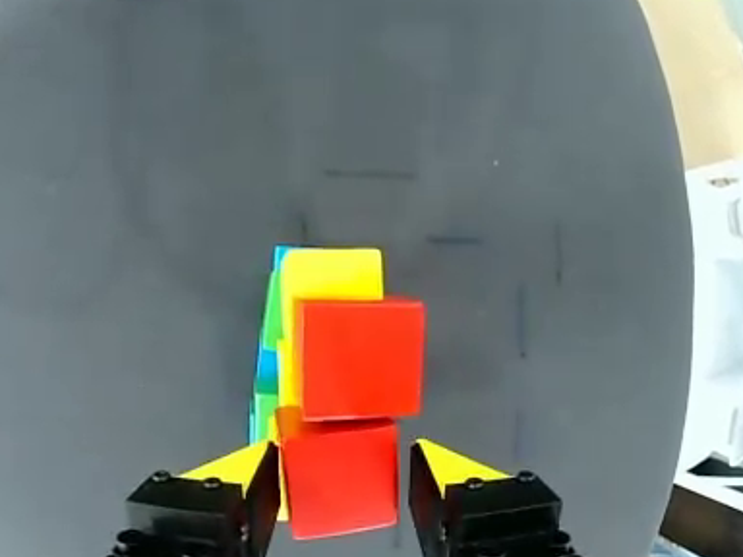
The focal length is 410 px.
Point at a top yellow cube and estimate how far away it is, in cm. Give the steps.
Location: (314, 271)
Edges: (281, 293), (382, 293)
Apparent span = 382 - 281 = 101 px
Physical span ≈ 3.1 cm
Depth = focal length · physical span / apparent span = 410 · 3.1 / 101 = 12.6 cm
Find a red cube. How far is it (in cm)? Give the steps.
Location: (356, 349)
Edges: (297, 358), (422, 358)
Apparent span = 422 - 297 = 125 px
Physical span ≈ 3.0 cm
Depth = focal length · physical span / apparent span = 410 · 3.0 / 125 = 9.8 cm
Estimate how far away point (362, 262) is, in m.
0.126
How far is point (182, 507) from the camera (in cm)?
6.5
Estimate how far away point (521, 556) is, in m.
0.060
